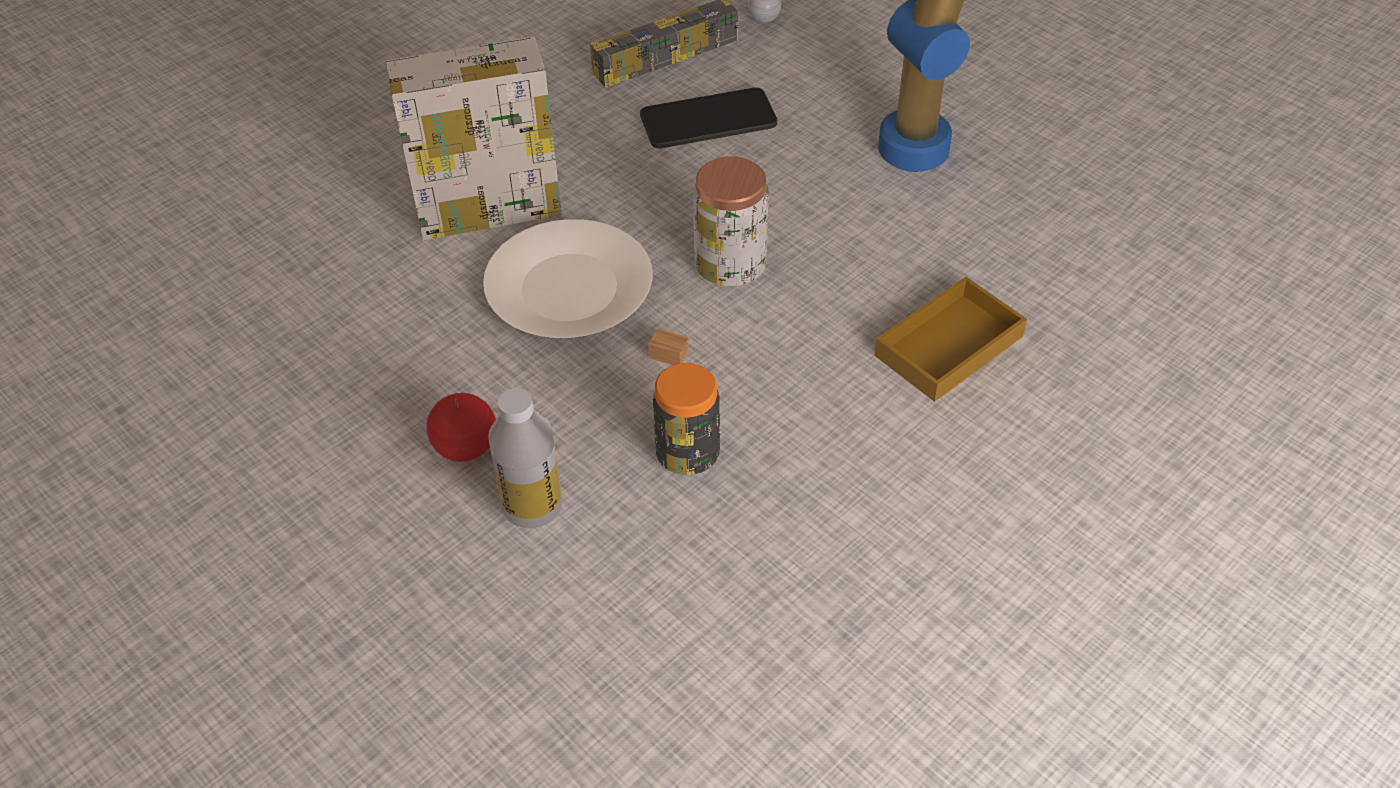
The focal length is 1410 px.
From this vantage point, how far off is pixel (x=248, y=435)? Tell me briefly. -> The camera is 1.41 m from pixel (x=248, y=435).
Estimate the camera's range to the plate at (x=567, y=278). Tell me briefly. -> That's 1.55 m.
Please tell me the depth of the jar at (x=730, y=221) as seen from the camera. Tell me briefly. -> Maybe 1.46 m.
What distance separates the box at (x=664, y=42) from the camera? Tell me briefly. -> It's about 1.78 m away.
I need to know if the bottle at (x=525, y=461) is closer than 0.78 m to the camera. Reply YES or NO. -> NO
